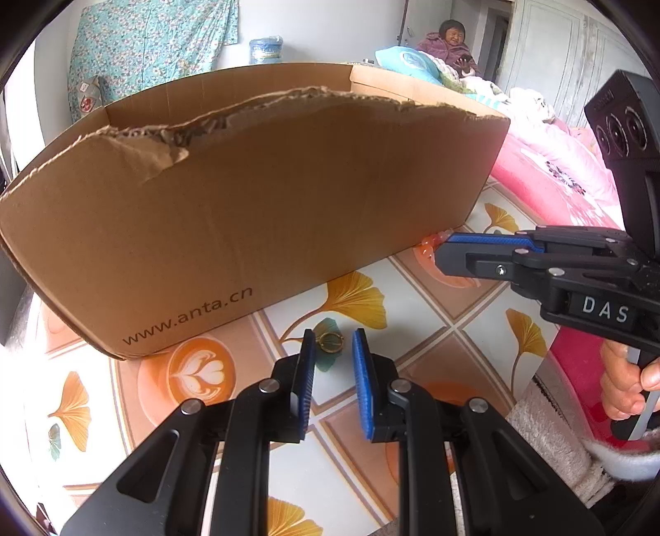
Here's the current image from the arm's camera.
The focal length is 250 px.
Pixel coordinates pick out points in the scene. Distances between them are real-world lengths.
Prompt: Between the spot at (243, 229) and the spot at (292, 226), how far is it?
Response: 2.3 centimeters

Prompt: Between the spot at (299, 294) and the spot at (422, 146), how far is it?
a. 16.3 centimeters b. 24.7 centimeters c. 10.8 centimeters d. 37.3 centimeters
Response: c. 10.8 centimeters

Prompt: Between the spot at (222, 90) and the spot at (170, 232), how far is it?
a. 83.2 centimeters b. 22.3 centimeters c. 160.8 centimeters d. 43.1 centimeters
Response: b. 22.3 centimeters

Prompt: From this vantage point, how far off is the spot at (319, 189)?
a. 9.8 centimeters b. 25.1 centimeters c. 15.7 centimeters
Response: a. 9.8 centimeters

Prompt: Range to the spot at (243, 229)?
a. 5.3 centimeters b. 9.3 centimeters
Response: b. 9.3 centimeters

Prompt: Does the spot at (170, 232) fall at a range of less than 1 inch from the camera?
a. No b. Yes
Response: a. No

